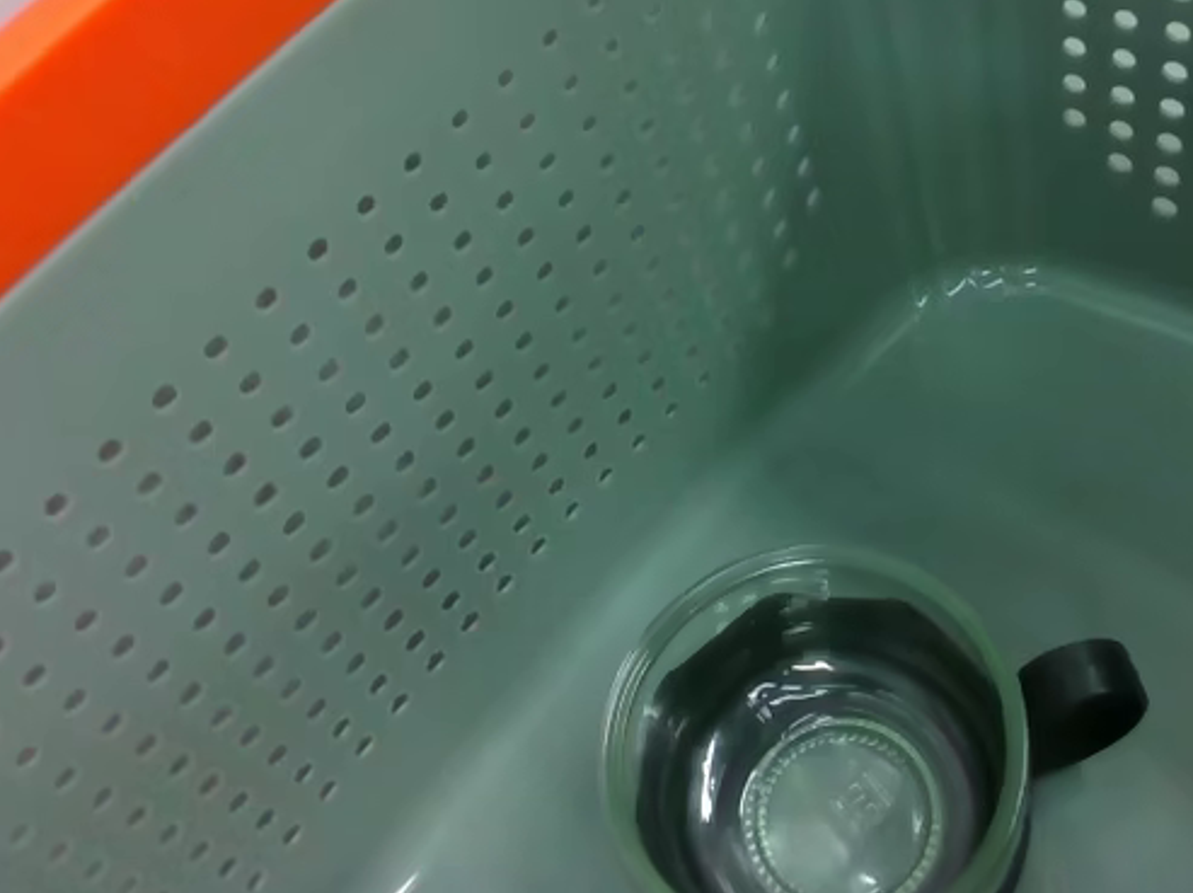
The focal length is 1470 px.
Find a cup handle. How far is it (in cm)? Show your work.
Position in the image: (1085, 698)
Edges: (1060, 647), (1095, 753)
Apparent span = sqrt((1095 - 1060)^2 + (753 - 647)^2) = 112 px
Actual span: about 2.1 cm
Depth = focal length * actual span / apparent span = 1470 * 2.1 / 112 = 27.6 cm
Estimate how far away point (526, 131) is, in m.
0.241
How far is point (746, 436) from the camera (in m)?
0.340
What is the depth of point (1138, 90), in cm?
29.2
